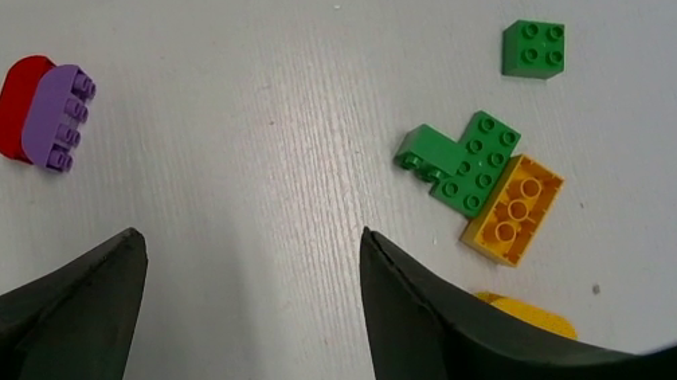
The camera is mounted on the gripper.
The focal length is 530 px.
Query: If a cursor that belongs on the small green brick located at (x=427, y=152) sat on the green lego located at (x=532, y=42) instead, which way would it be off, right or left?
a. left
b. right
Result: b. right
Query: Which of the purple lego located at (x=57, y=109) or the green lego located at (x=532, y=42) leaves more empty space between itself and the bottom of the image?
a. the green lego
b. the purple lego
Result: a. the green lego
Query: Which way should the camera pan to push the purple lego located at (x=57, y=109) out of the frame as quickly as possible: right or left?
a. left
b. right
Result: b. right
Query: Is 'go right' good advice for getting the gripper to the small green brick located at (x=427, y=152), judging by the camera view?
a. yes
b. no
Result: a. yes
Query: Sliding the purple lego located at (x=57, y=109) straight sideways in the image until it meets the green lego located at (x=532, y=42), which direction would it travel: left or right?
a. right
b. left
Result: a. right
